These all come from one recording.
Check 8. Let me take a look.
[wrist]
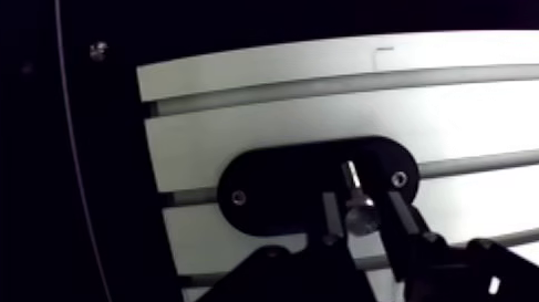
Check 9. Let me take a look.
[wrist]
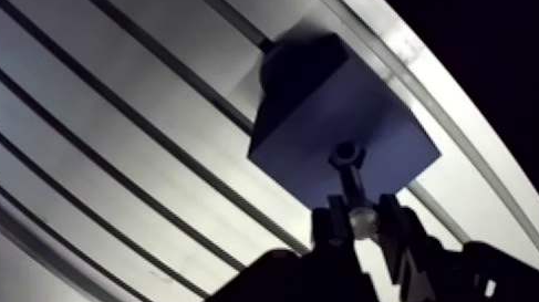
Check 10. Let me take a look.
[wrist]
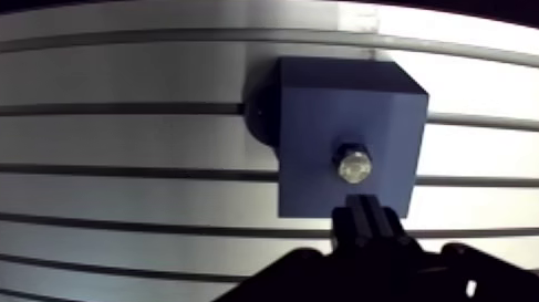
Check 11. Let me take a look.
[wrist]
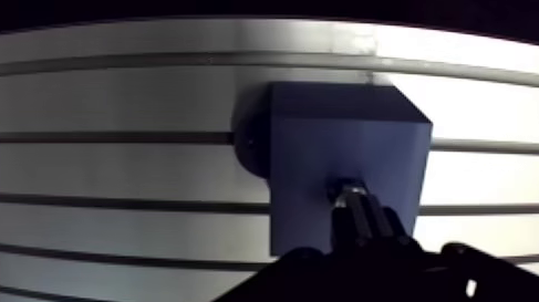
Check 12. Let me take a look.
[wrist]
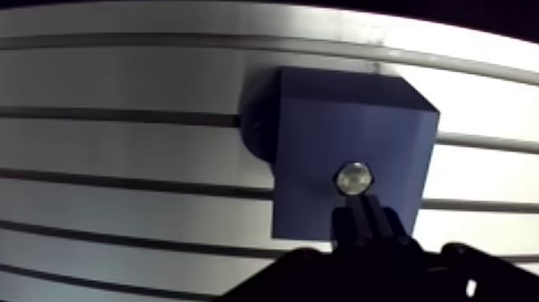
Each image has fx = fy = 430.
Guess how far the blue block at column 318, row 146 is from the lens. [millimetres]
192
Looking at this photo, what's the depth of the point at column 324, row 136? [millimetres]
190
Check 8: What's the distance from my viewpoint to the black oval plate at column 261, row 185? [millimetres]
211
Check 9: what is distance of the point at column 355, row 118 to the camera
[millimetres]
209
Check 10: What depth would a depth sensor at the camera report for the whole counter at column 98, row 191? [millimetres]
311
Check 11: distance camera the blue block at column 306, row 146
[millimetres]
188
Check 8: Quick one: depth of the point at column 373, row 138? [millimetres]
211
